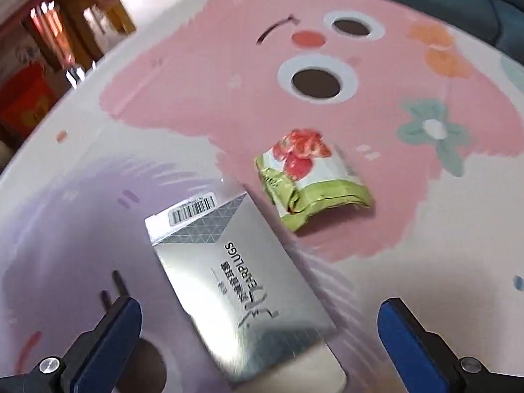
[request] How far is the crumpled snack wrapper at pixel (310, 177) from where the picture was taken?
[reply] The camera is 16 centimeters from the crumpled snack wrapper at pixel (310, 177).
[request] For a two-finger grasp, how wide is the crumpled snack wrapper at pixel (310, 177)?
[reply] The crumpled snack wrapper at pixel (310, 177): about 5 centimeters.
